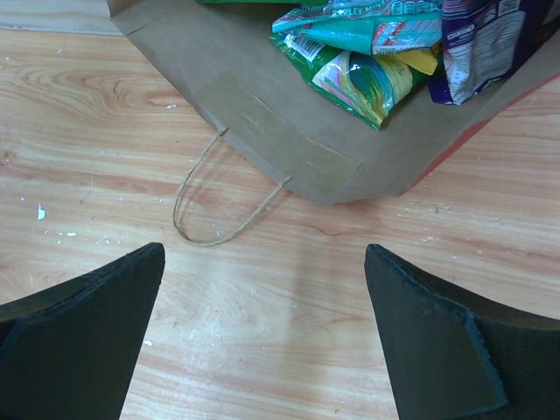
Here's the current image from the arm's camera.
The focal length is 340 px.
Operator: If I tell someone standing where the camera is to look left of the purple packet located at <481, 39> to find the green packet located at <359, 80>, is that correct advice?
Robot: yes
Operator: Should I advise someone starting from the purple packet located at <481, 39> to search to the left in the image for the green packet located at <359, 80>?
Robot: yes
